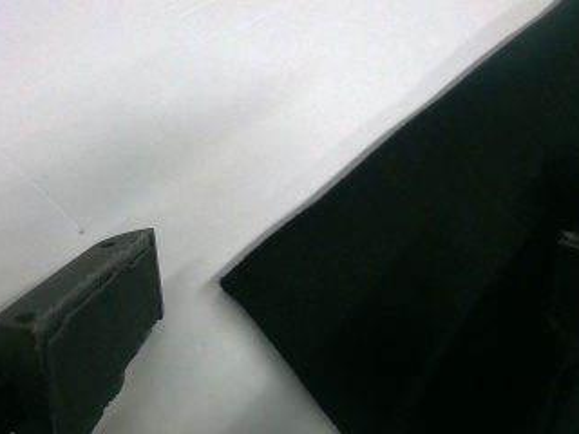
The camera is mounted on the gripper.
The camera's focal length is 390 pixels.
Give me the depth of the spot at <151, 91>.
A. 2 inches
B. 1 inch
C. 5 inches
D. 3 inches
C.

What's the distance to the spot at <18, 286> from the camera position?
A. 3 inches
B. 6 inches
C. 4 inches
C.

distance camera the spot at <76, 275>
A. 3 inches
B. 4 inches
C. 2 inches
A.

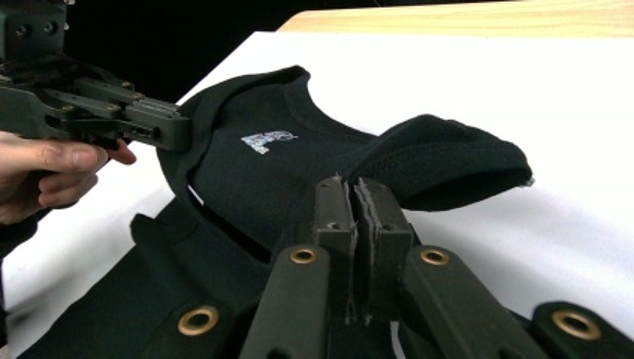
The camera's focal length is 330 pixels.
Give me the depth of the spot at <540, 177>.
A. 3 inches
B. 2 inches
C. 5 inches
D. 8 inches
D.

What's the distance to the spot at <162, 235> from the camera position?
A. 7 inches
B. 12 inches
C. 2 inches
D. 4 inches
B.

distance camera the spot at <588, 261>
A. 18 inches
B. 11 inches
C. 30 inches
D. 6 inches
D.

